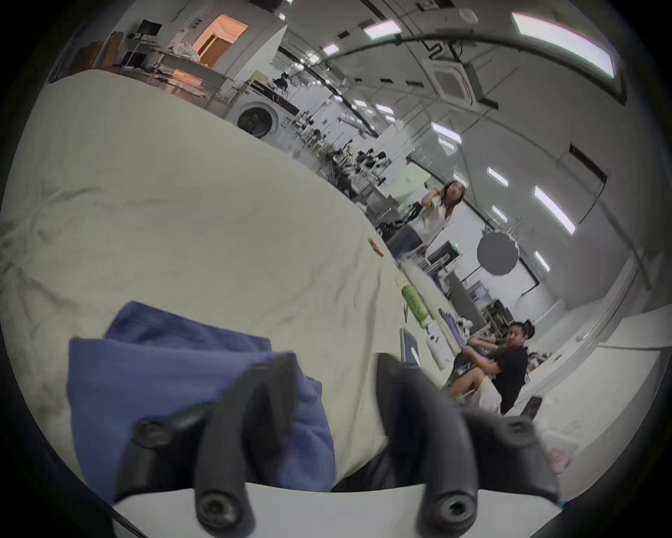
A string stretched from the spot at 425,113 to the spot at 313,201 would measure 318.8 inches.
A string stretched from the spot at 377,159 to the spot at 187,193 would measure 210.0 inches.
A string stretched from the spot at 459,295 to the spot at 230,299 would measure 140.7 inches.
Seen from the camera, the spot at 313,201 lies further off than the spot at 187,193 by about 17.2 inches.
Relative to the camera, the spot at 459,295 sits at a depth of 117.3 inches.
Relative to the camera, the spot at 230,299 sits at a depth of 8.7 inches.
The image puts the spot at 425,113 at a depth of 214.2 inches.
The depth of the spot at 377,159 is 182.0 inches.
